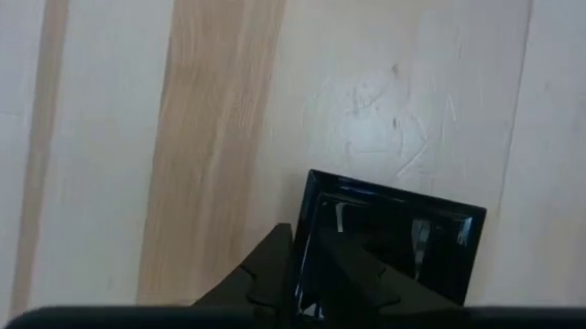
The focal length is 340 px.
How much should the end effector move right or left, up or down, and forward or back to get to the square plate at (394, 245)?
=> Right by 28 millimetres, down by 0 millimetres and back by 4 millimetres
